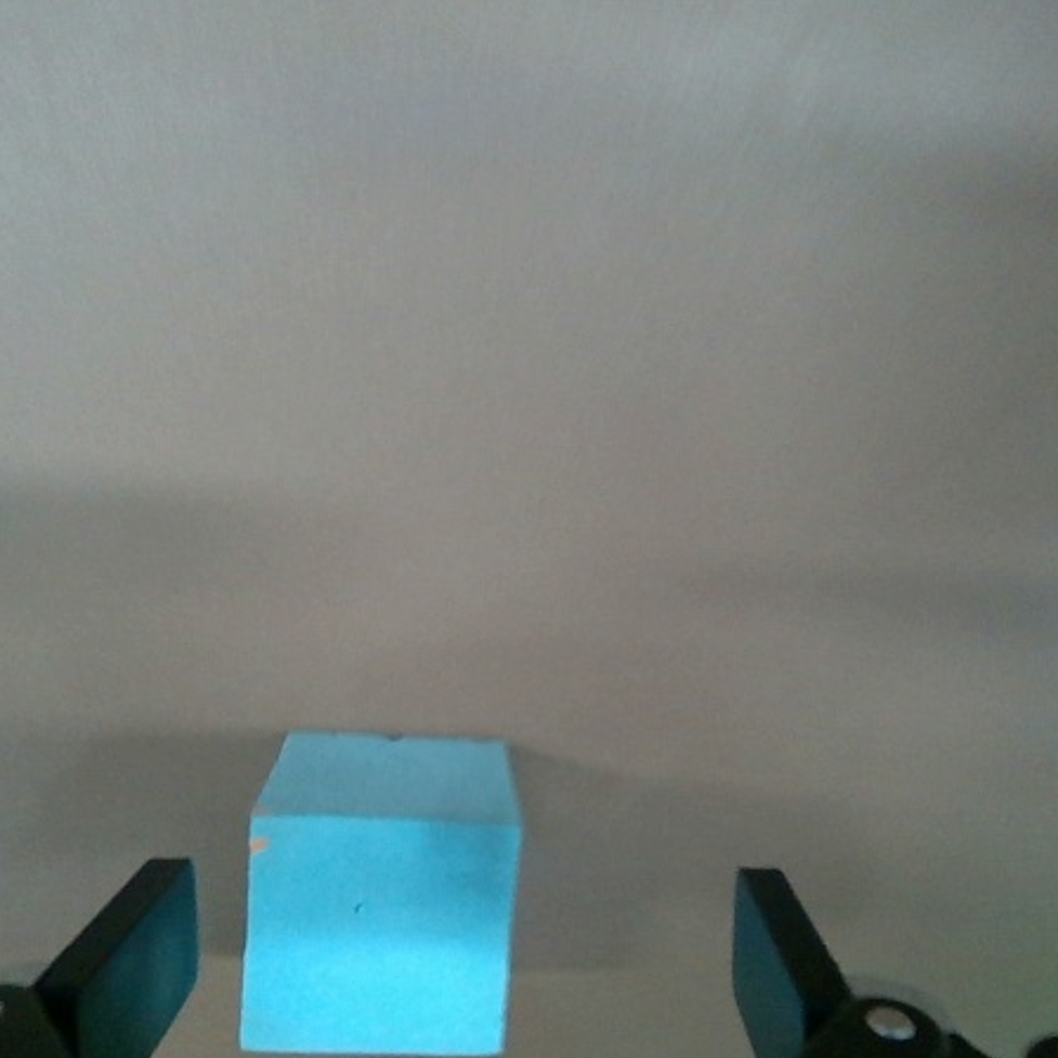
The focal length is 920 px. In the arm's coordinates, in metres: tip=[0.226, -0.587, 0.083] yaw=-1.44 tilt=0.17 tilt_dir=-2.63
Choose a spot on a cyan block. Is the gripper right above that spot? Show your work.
Cyan block: pixel (386, 900)
Spot straight below the gripper: (466, 709)
Gap right in the image ≈ -0.019 m
Gap up in the image ≈ -0.022 m
Image right, in the arm's axes = (cos(yaw), sin(yaw)) = (cos(-1.44), sin(-1.44)) = (0.130, -0.991)
Image up, in the arm's axes = (-sin(yaw), cos(yaw)) = (0.991, 0.130)
Move = gap right × image right + gap up × image up = -0.019 × (0.130, -0.991) + (-0.022) × (0.991, 0.130) = (-0.024, 0.016) m
Goal = tip + move = (0.226, -0.587) + (-0.024, 0.016) = (0.202, -0.571) m
Distance to move = √((-0.024)² + 0.016²) = 0.029 m
Lined up (within 0.02 m)? 0.029 ≥ 0.02, so no
